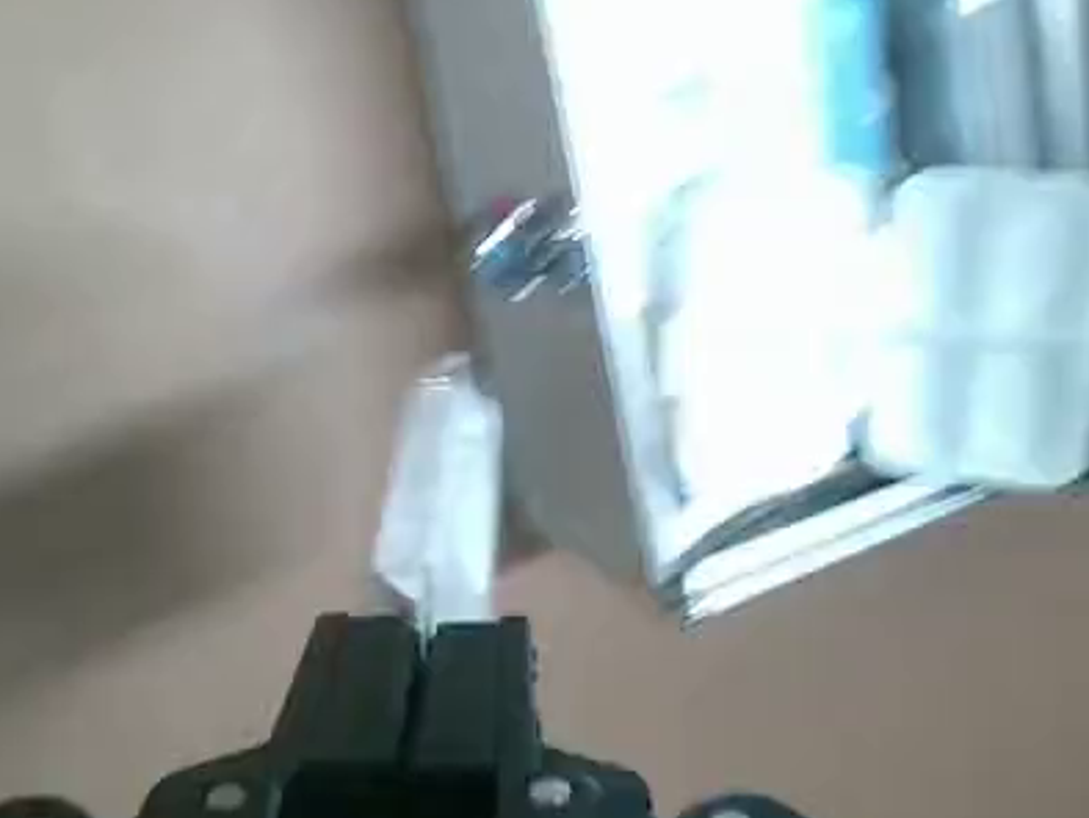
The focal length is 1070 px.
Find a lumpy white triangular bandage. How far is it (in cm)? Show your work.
Location: (993, 360)
Opposite edges: (983, 484), (1014, 170)
Apparent size = √((1014 - 983)² + (484 - 170)²) = 316 px
Actual size ≈ 11.1 cm
Depth = focal length · actual size / apparent size = 1070 · 11.1 / 316 = 37.6 cm
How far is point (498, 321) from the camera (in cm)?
41.3
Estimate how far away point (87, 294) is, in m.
0.37
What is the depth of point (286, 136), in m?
0.39
